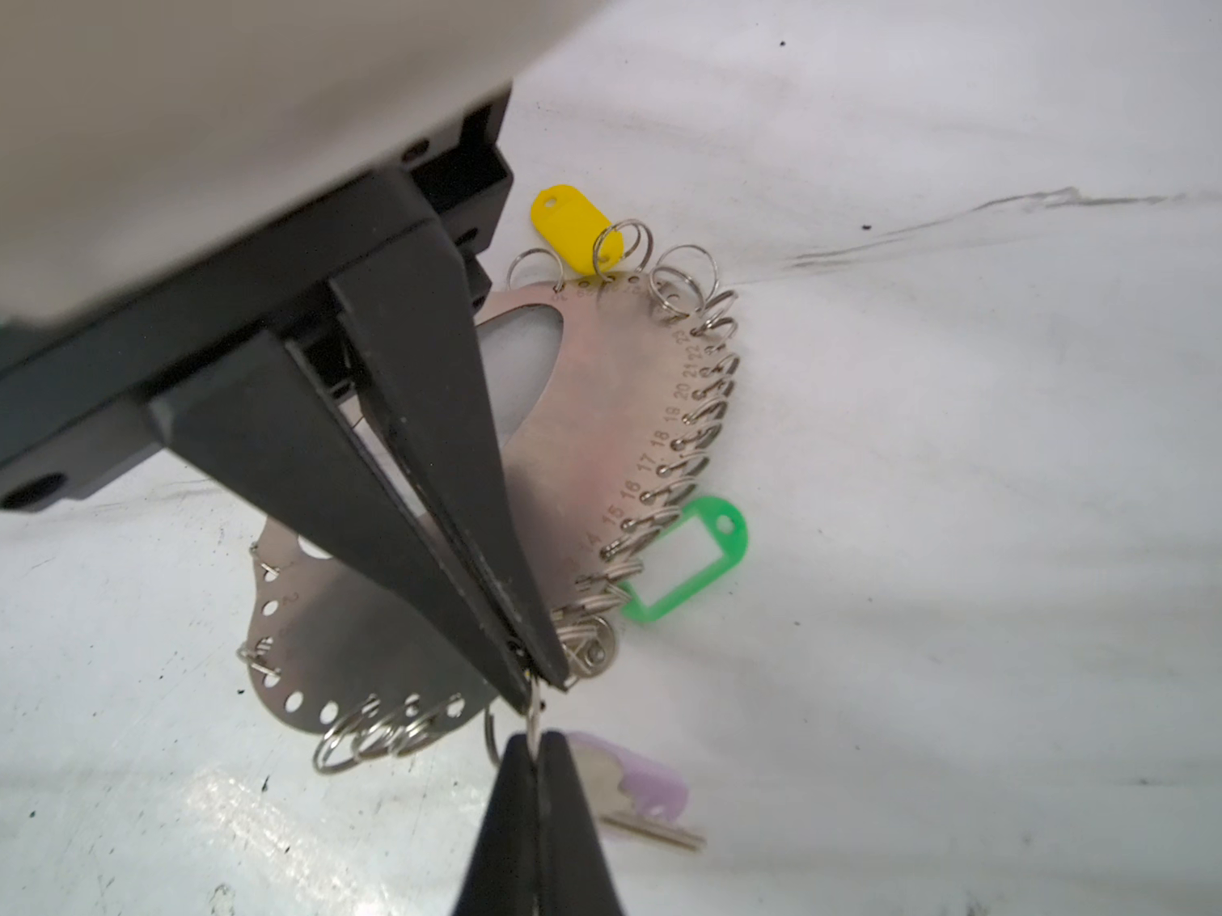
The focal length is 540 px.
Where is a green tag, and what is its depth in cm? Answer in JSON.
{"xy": [678, 557], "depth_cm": 17.2}
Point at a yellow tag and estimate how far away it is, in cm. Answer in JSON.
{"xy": [565, 217], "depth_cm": 21.6}
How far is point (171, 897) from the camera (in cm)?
16.8
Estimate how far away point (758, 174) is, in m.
0.209
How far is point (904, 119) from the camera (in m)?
0.204
